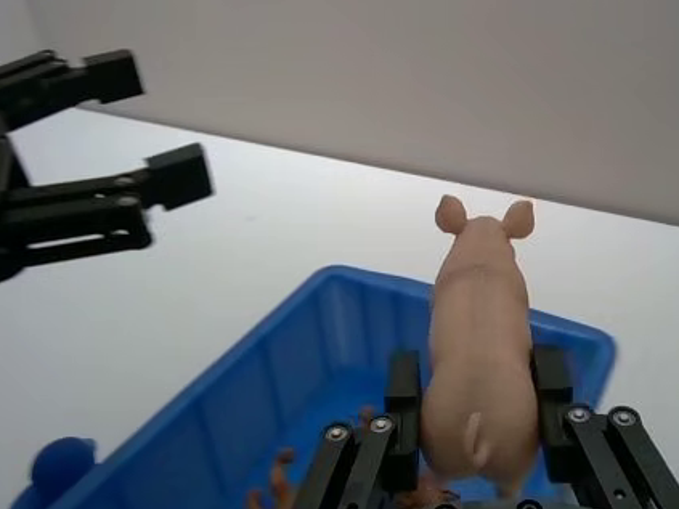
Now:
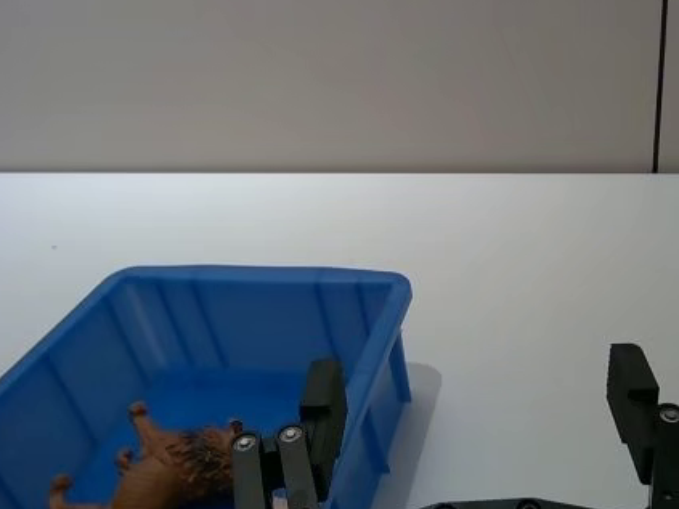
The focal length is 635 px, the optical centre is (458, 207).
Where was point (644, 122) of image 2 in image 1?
out of view
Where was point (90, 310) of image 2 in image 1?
[301, 301]
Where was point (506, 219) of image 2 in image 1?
out of view
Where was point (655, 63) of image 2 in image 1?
out of view
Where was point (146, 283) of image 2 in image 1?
[351, 284]
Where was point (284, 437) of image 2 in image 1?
on the gripper
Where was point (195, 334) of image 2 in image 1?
[383, 341]
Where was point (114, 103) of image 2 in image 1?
[320, 90]
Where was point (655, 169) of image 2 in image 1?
out of view
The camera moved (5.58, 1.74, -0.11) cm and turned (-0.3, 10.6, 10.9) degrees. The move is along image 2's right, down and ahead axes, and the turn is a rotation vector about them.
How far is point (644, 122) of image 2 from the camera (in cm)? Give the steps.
In image 1: out of view, so can't triangulate
Depth by eye ≈ 53.3 cm
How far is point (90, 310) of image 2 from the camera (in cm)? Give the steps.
In image 1: (301, 301)
Lens distortion: small
Corrected for the turn = (301, 301) rotated by (0.3, -10.6, -10.9) degrees = (192, 345)
Shift in x = 192 − 90 = 102 px
Pixels from centre = 192 − 458 = -266 px
Depth = (focal length × move right − pixels from centre × move ahead) ÷ shift = (635 × 5.58 − (-266) × (-0.11)) ÷ 102 = (3543.3 − 29.26) ÷ 102 = 3514.04 ÷ 102 = 34.5 cm
